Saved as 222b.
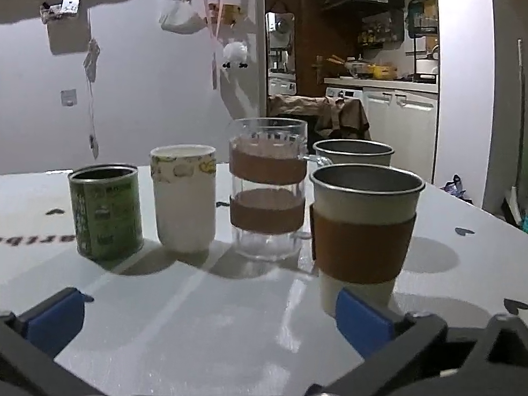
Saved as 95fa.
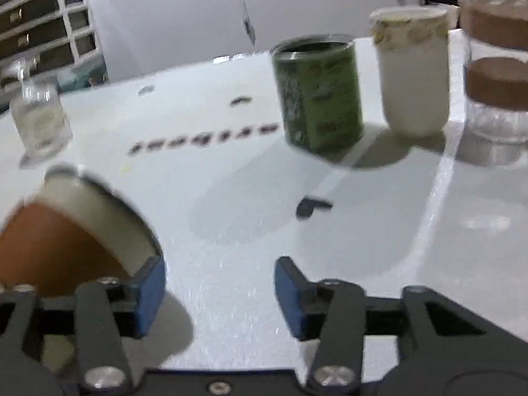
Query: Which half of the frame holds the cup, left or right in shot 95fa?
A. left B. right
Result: B
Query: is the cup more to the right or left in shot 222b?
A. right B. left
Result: B
